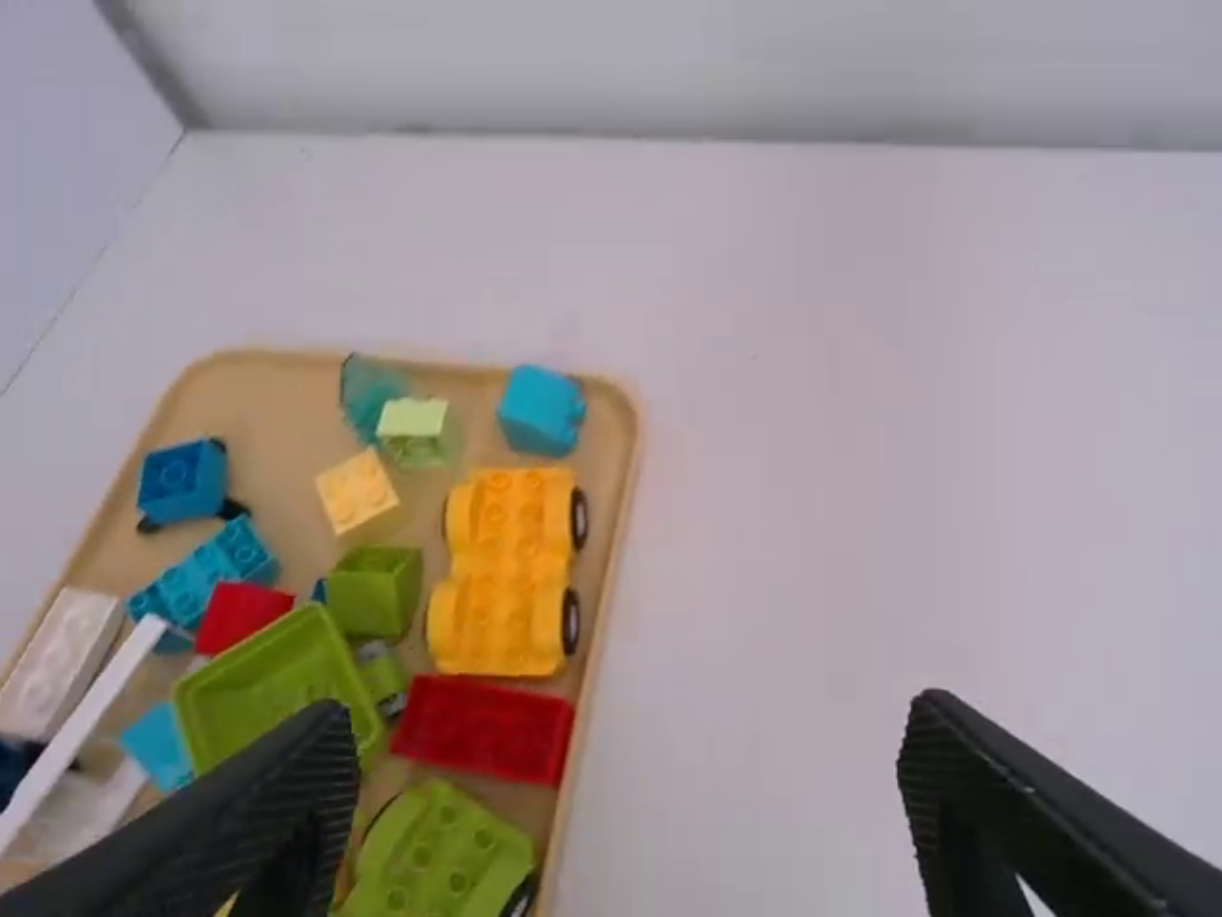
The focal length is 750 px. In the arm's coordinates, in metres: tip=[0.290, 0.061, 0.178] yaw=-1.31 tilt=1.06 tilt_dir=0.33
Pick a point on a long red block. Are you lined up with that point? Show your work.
Long red block: pixel (482, 728)
Going straight down, the gripper lands at: (706, 888)
Error right in the picture ≈ -0.081 m
Error up in the picture ≈ 0.053 m
Picture right, in the arm's axes = (cos(yaw), sin(yaw)) = (cos(-1.31), sin(-1.31)) = (0.258, -0.966)
Picture up, in the arm's axes = (-sin(yaw), cos(yaw)) = (0.966, 0.258)
Move = error right · picture right + error up · picture up = -0.081 · (0.258, -0.966) + 0.053 · (0.966, 0.258) = (0.030, 0.092) m
Goal = tip + move = (0.290, 0.061) + (0.030, 0.092) = (0.320, 0.153) m
Length of the move = √(0.030² + 0.092²) = 0.097 m
Lined up (within 0.02 m)? 0.097 ≥ 0.02, so no
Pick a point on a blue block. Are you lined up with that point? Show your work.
Blue block: pixel (541, 407)
Going straight down, the gripper lands at: (706, 888)
Error right in the picture ≈ -0.064 m
Error up in the picture ≈ 0.198 m
Picture right, in the arm's axes = (cos(yaw), sin(yaw)) = (cos(-1.31), sin(-1.31)) = (0.258, -0.966)
Picture up, in the arm's axes = (-sin(yaw), cos(yaw)) = (0.966, 0.258)
Move = error right · picture right + error up · picture up = -0.064 · (0.258, -0.966) + 0.198 · (0.966, 0.258) = (0.175, 0.113) m
Goal = tip + move = (0.290, 0.061) + (0.175, 0.113) = (0.465, 0.174) m
Length of the move = √(0.175² + 0.113²) = 0.208 m
Lined up (within 0.02 m)? 0.208 ≥ 0.02, so no
